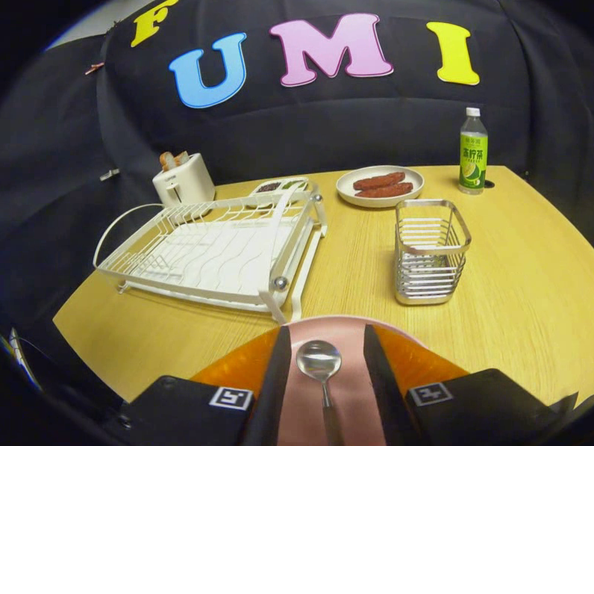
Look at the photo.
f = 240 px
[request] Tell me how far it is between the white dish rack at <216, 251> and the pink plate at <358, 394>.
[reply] That's roughly 36.0 centimetres.
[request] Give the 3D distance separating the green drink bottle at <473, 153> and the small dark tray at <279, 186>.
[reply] About 48.5 centimetres, straight-line.
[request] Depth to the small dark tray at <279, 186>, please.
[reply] Its depth is about 65.3 centimetres.
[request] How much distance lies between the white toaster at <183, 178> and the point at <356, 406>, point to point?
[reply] That's roughly 61.6 centimetres.
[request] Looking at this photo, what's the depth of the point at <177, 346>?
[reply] Roughly 25.2 centimetres from the viewpoint.
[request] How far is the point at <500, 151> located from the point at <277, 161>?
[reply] About 79.8 centimetres, straight-line.
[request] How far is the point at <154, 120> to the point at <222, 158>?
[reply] Somewhere around 36.4 centimetres.
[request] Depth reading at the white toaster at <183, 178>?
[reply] Maybe 56.2 centimetres.
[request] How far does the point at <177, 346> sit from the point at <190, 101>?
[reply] Just about 83.2 centimetres.
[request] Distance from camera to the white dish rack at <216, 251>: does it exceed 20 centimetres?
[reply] yep
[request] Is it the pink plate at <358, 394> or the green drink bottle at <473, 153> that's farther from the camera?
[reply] It's the green drink bottle.
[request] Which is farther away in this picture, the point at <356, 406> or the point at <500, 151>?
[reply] The point at <500, 151>, it's more distant.
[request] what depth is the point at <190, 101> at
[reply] 70.0 centimetres or so.
